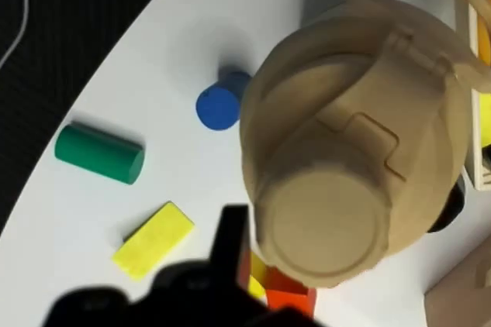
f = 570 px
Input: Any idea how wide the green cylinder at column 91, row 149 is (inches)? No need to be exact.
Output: Roughly 1 in.
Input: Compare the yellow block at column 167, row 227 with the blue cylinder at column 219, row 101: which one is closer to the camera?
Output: The blue cylinder.
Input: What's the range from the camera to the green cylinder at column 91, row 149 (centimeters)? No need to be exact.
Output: Roughly 43 cm.
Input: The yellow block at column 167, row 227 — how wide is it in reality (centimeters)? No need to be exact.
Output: Roughly 3 cm.
